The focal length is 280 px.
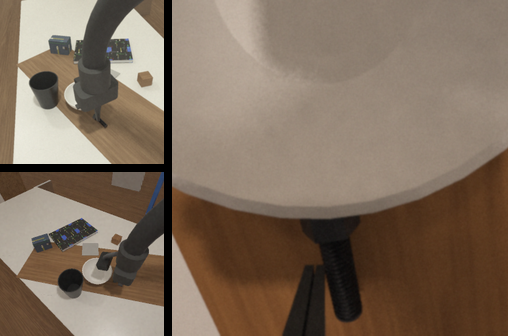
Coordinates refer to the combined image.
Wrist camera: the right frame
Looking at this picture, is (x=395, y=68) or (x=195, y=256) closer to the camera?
(x=395, y=68)

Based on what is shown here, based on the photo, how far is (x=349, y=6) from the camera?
0.085m

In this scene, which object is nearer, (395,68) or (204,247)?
(395,68)

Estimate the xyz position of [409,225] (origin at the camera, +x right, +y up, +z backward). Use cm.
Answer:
(2.8, -2.3, -11.3)

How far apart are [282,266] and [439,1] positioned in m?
0.111

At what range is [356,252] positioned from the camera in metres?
0.117

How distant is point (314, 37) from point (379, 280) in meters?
0.099

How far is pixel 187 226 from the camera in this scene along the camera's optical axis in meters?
0.112

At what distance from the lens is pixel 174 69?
0.075m

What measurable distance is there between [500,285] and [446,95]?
96 millimetres

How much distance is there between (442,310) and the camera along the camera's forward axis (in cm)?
12.7

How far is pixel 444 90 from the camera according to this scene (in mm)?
76

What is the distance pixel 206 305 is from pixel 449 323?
0.111m

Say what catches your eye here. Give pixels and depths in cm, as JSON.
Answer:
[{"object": "bolt", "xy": [337, 263], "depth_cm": 10.1}]

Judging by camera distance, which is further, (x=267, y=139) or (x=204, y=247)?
(x=204, y=247)

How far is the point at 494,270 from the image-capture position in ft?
0.397

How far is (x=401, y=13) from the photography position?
8.6cm

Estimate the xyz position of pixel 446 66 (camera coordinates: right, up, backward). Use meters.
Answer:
(0.030, 0.029, -0.078)
